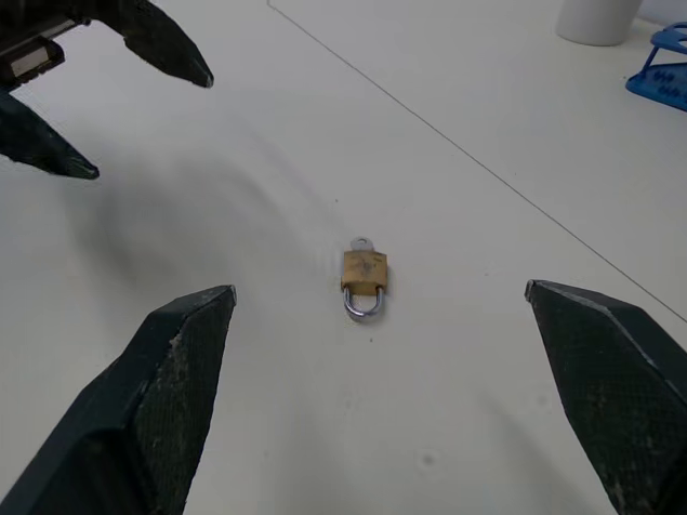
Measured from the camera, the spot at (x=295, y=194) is 28 centimeters away.
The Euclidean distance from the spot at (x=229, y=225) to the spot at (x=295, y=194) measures 5 centimeters.
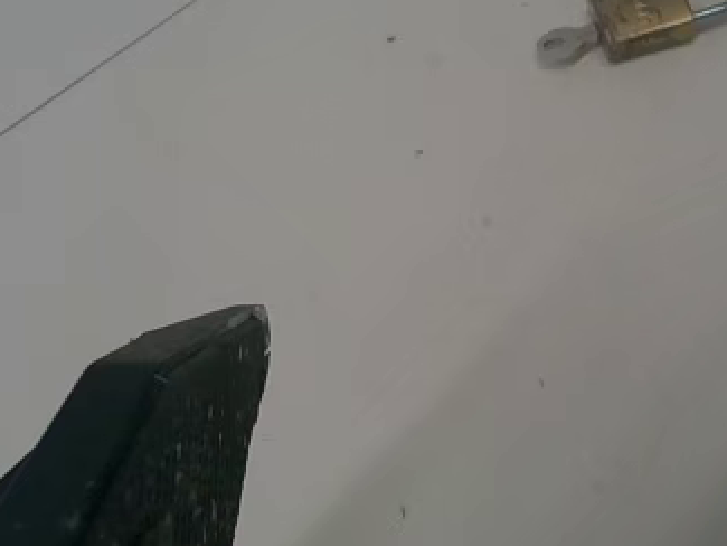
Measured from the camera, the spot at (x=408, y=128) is 23 centimeters away.
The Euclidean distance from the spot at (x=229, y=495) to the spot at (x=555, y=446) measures 9 centimeters.
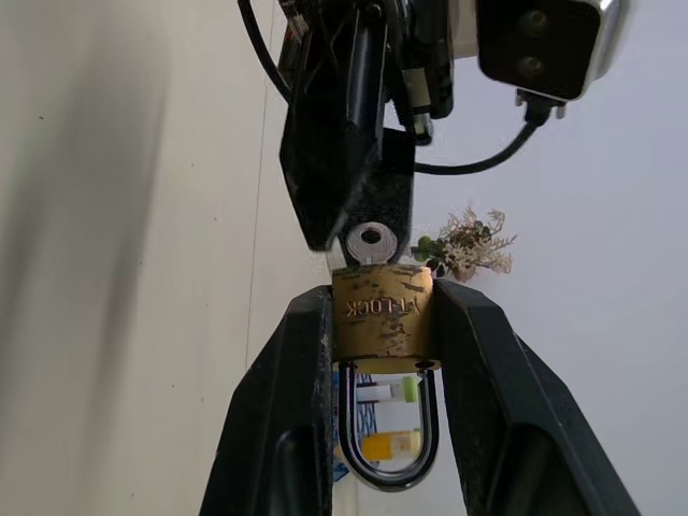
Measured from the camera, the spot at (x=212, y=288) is 32 centimeters away.
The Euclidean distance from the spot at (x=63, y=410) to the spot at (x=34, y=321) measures 4 centimeters.
